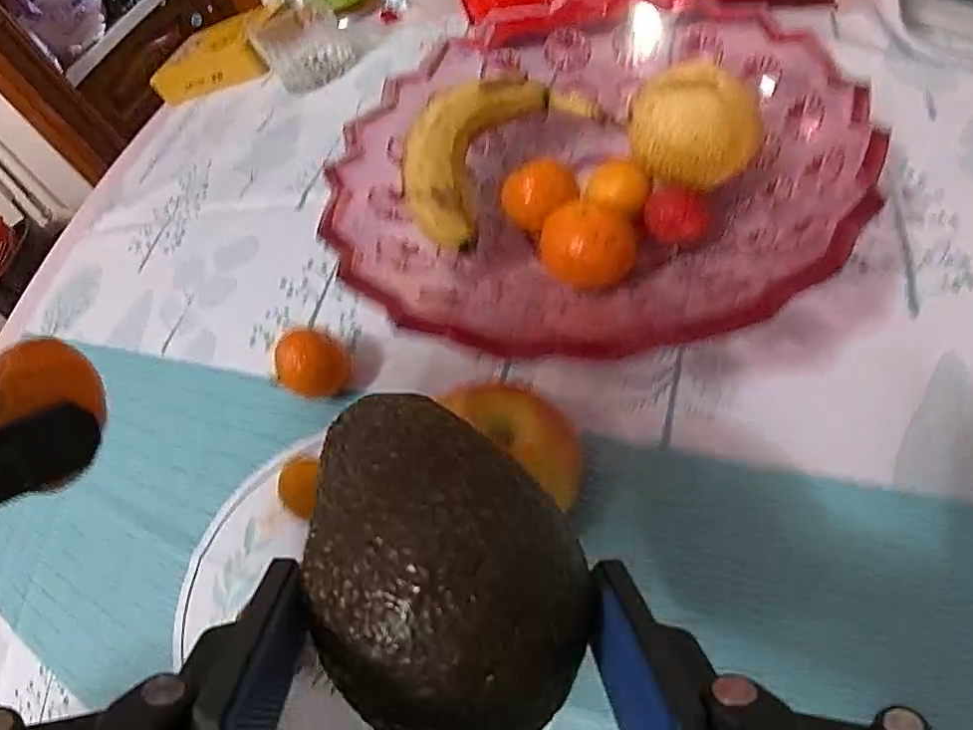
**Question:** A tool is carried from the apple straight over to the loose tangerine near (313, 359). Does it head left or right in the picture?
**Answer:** left

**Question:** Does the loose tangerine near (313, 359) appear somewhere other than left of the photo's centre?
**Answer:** no

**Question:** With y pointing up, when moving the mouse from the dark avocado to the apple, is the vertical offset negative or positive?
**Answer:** positive

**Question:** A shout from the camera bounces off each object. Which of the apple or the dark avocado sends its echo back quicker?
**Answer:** the dark avocado

